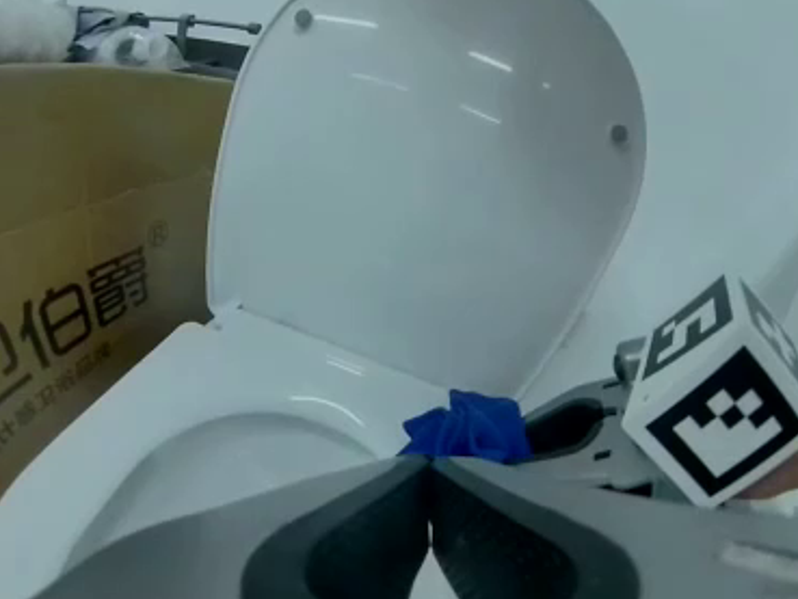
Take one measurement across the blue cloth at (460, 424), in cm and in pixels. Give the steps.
Physical size ≈ 8.3 cm
Edge pixels: (410, 420), (524, 430)
Size in the image = √((524 - 410)² + (430 - 420)²) = 114 px
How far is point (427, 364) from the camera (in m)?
0.333
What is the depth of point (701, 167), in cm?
42.7
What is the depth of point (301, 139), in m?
0.261
